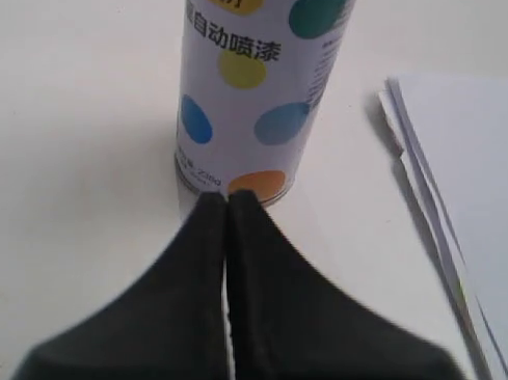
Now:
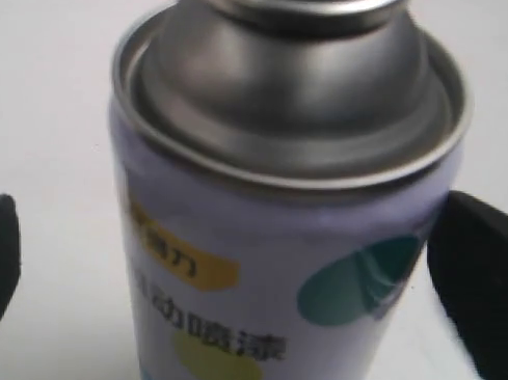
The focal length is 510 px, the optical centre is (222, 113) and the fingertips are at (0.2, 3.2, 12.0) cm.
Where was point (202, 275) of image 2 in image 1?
[244, 5]
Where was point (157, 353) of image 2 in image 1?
[205, 77]
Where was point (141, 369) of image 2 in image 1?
[183, 100]
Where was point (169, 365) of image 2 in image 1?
[212, 82]
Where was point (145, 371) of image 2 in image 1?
[188, 97]
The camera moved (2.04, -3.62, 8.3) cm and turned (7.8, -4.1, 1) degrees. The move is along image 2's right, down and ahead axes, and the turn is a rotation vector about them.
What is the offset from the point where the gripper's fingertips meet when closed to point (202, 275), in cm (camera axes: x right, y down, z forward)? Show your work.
In image 1: (244, 5)
Lens distortion: small
Corrected for the turn = (244, 5) rotated by (-7.8, 4.1, -1) degrees = (279, 75)
Shift in y = 75 − 275 = -200 px
Pixels from centre = 75 − 113 = -38 px
Depth = (focal length × move down − pixels from centre × move ahead) / shift = (510 × (-3.62) − (-38) × 8.3) / (-200) = (-1846.2 − (-315.4)) / (-200) = -1530.8 / (-200) = 7.7 cm
Right of the camera = (x − centre x) × depth / focal length = (202 − 222) × 7.7 / 510 = -0.3 cm
Down from the camera = (y − centre y) × depth / focal length = (275 − 113) × 7.7 / 510 = 2.4 cm
From the fingertips = (right, down, depth) − fingertips = (-0.3, 2.4, 7.7) − (0.2, 3.2, 12.0) = (-0.5, -0.8, -4.3) cm
Would the fingertips close on that exact spot? no
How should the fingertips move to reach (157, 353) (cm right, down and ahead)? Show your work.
In image 1: (205, 77)
Lens distortion: small
Corrected for the turn = (205, 77) rotated by (-7.8, 4.1, -1) degrees = (242, 147)
Shift in y = 147 − 353 = -206 px
Pixels from centre = 147 − 113 = 34 px
Depth = (focal length × move down − pixels from centre × move ahead) / shift = (510 × (-3.62) − 34 × 8.3) / (-206) = (-1846.2 − 282.2) / (-206) = -2128.4 / (-206) = 10.3 cm
Right of the camera = (x − centre x) × depth / focal length = (157 − 222) × 10.3 / 510 = -1.3 cm
Down from the camera = (y − centre y) × depth / focal length = (353 − 113) × 10.3 / 510 = 4.8 cm
From the fingertips = (right, down, depth) − fingertips = (-1.3, 4.8, 10.3) − (0.2, 3.2, 12.0) = (-1.5, 1.6, -1.7) cm
Would the fingertips close on that exact spot? yes
